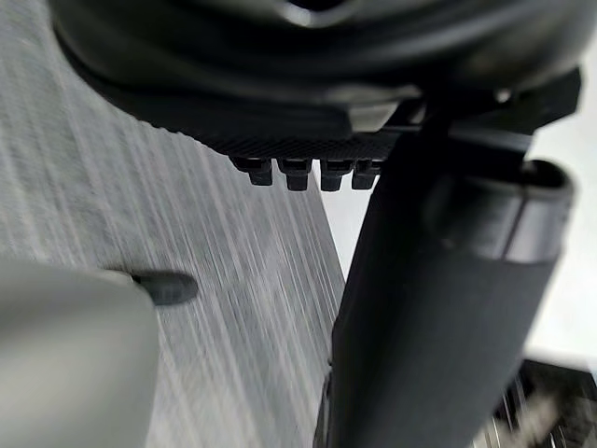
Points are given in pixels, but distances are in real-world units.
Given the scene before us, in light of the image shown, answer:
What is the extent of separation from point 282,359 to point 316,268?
0.243 metres

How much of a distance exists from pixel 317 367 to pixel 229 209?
0.460 metres

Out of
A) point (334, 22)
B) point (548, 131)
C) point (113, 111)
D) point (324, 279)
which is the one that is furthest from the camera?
point (324, 279)

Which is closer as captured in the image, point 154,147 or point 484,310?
point 484,310

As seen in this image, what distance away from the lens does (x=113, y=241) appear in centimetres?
52.5

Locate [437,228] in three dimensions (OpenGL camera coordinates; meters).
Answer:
(0.022, 0.002, -0.049)

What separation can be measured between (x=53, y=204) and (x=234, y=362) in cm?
45.7

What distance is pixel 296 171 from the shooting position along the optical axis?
0.383 feet

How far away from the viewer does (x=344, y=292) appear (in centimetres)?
7.1

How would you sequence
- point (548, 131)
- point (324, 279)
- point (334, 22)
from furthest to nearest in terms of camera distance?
1. point (324, 279)
2. point (548, 131)
3. point (334, 22)

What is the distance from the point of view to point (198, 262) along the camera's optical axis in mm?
600

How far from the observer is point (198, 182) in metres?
0.618

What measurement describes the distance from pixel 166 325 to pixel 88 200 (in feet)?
0.904

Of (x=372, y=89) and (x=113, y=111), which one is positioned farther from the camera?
(x=113, y=111)

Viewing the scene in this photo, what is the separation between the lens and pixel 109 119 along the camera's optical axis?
1.782ft

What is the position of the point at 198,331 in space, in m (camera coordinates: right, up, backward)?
(-0.240, -0.197, -0.584)

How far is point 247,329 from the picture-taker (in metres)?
0.641

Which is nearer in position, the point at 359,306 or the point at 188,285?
the point at 359,306

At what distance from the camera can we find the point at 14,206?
464mm

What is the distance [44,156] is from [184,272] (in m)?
0.313

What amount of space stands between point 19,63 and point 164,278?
0.458 metres

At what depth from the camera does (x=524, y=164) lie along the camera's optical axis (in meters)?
0.047

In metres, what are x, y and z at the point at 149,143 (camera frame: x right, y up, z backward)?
(-0.336, 0.194, -0.575)
